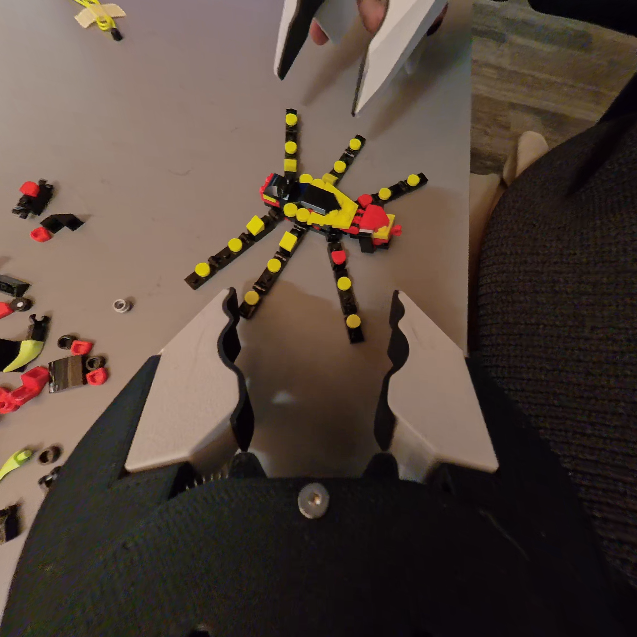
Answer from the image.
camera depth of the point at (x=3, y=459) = 0.127 m
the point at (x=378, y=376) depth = 0.155 m
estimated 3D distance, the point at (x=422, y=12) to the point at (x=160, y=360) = 0.195 m
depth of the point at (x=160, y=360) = 0.087 m
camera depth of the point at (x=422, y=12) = 0.129 m
